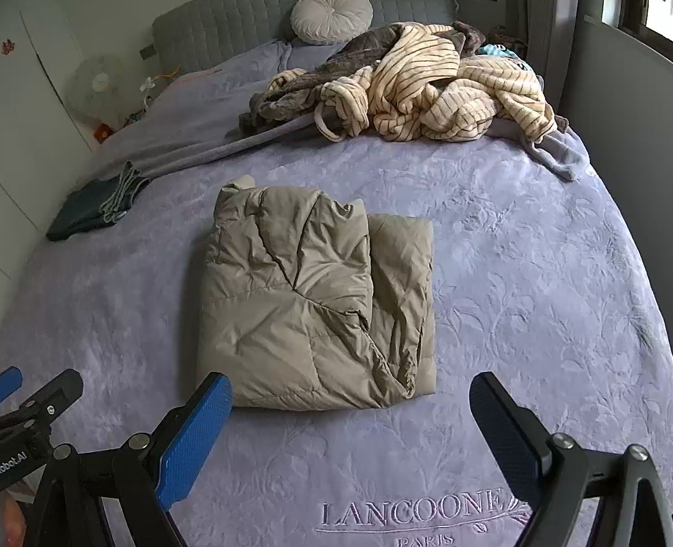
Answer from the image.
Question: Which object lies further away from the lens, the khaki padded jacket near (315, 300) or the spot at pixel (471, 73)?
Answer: Looks like the spot at pixel (471, 73).

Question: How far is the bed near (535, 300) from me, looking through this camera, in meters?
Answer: About 0.355 meters from the camera.

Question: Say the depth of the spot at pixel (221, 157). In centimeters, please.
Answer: It's about 71.2 centimeters away.

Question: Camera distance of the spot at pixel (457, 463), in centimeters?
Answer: It's about 26.5 centimeters away.

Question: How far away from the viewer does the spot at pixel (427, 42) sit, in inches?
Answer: About 20.2 inches from the camera.

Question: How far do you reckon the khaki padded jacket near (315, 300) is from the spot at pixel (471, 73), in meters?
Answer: 0.603 meters or so.

